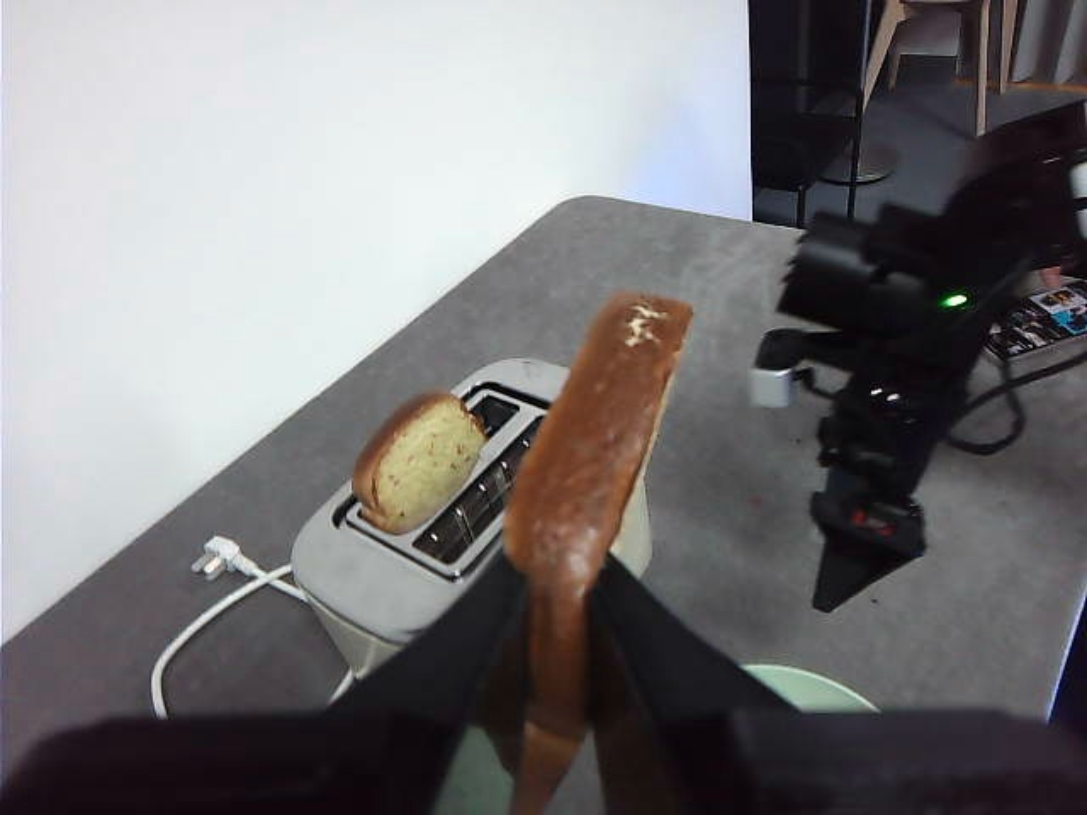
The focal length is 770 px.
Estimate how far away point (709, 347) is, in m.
0.878
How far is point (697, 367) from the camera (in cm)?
85.6
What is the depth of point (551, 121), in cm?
114.0
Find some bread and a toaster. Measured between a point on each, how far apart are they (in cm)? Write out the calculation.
Bread: pixel (420, 457), depth ≈ 52.5 cm
Toaster: pixel (376, 586), depth ≈ 47.2 cm
Difference in the image plane ≈ 7.7 cm
Depth difference = 52.5 - 47.2 = 5.3 cm
Straight-line distance = √(difference in the image plane² + depth difference²) = √(7.7² + 5.3²) = 9.3 cm
